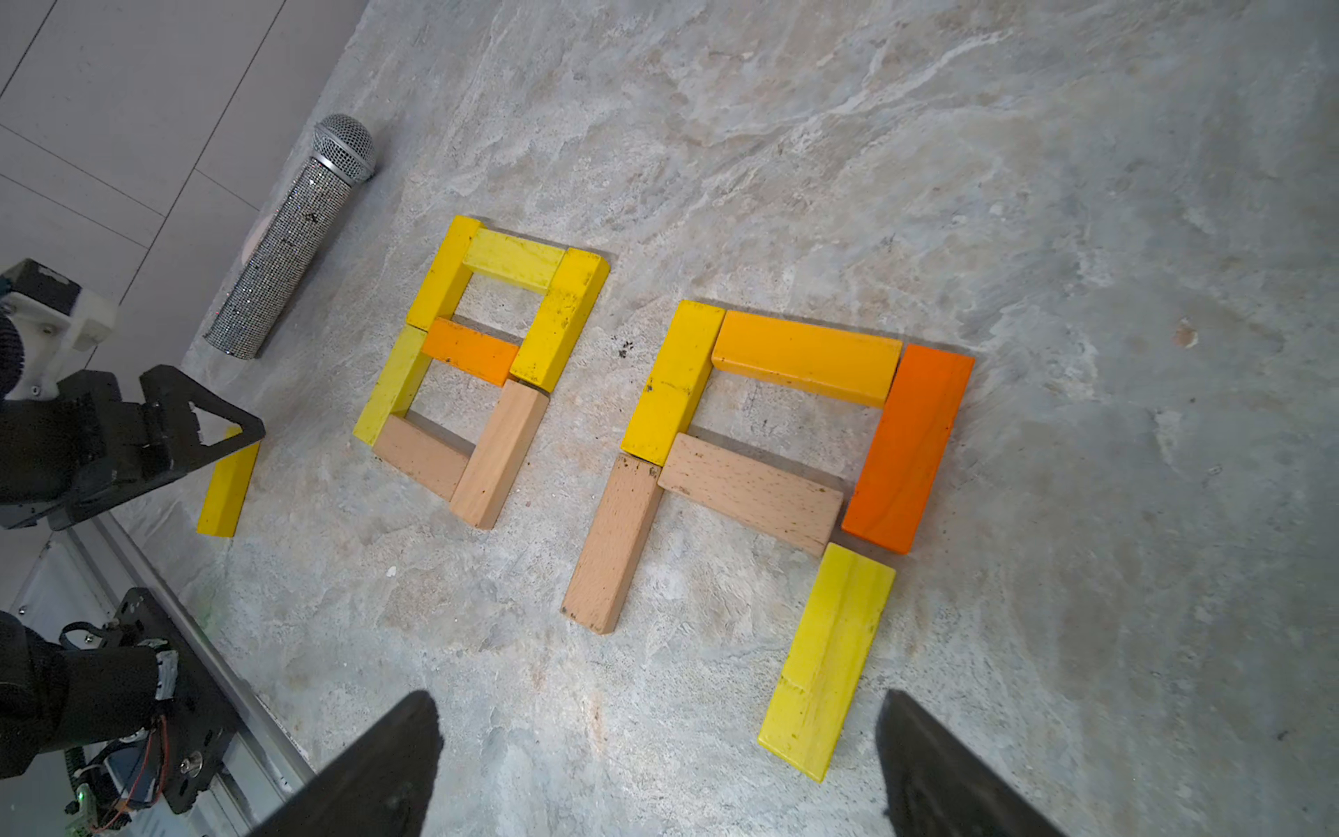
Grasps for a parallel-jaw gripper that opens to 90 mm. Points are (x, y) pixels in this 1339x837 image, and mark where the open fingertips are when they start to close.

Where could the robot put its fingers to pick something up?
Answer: [[468, 389], [488, 325]]

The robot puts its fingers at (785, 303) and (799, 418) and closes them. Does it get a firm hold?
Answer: Yes

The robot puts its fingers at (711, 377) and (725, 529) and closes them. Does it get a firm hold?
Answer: No

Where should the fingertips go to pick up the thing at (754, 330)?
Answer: [[741, 416], [762, 579]]

